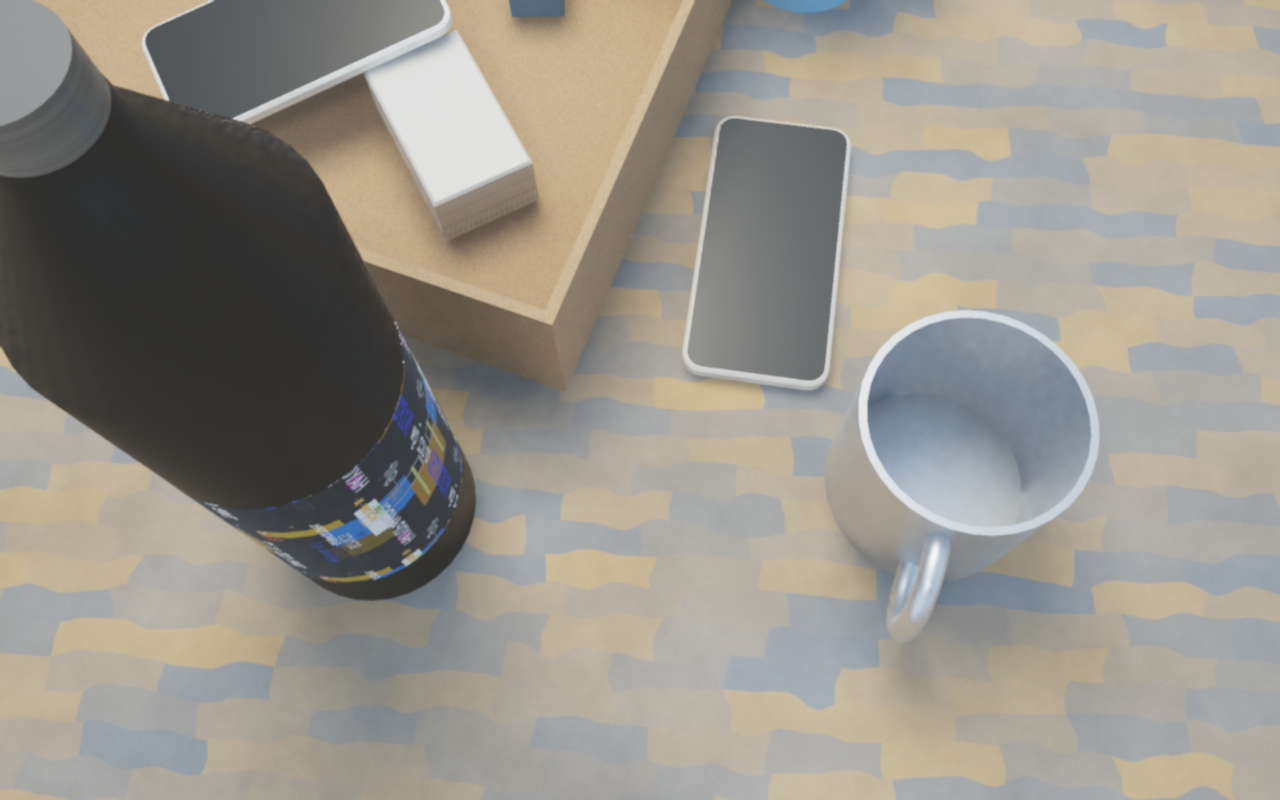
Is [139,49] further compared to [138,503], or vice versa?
[139,49]

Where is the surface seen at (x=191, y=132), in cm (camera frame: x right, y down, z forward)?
(-10.0, -6.0, 24.4)

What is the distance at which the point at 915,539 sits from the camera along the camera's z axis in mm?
426

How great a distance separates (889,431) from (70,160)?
1.213 ft

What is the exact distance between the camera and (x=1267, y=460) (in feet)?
1.63

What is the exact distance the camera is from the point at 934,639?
1.544 feet

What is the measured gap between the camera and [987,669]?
1.529 feet

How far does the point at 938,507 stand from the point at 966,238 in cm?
14.1

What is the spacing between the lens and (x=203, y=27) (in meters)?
0.53

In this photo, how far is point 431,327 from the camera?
0.50 meters

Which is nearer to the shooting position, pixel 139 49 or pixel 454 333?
pixel 454 333

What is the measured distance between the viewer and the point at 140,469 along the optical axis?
1.643ft

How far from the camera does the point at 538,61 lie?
1.888ft

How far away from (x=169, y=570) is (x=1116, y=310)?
45.5 centimetres

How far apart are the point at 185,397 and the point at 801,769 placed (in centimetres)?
30.3

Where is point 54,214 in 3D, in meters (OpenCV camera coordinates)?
(-0.119, -0.038, 0.223)

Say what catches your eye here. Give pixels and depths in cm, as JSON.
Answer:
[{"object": "phone", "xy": [281, 49], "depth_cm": 52.8}]
